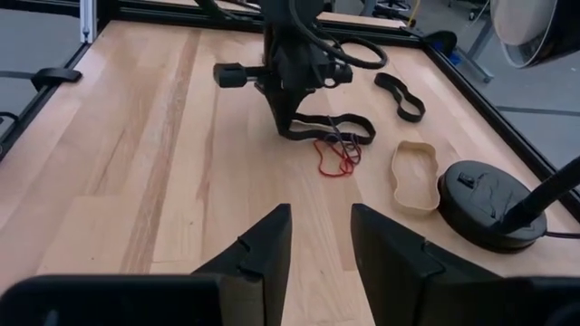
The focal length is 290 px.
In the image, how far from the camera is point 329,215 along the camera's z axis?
1.118 feet

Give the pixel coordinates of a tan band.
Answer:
[414, 175]

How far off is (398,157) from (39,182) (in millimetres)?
446

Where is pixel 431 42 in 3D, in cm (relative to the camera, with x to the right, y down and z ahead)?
(34.5, -30.1, 71.5)

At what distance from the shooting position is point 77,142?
1.182 ft

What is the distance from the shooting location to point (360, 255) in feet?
0.308

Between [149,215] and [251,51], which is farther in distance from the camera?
[251,51]

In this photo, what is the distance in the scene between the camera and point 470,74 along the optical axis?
2654 mm

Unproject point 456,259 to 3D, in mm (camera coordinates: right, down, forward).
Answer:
(37, 21, 65)

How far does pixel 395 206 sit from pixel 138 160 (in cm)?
32.1

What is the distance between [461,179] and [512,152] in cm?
18.9

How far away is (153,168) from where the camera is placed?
0.349m

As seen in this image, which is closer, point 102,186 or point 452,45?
point 102,186

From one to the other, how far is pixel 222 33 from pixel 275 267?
25.70 inches

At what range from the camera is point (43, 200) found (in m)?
0.300

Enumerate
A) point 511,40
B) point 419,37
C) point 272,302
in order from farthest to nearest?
point 419,37 → point 511,40 → point 272,302

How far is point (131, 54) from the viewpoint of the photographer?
517 mm

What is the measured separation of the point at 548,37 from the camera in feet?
0.636
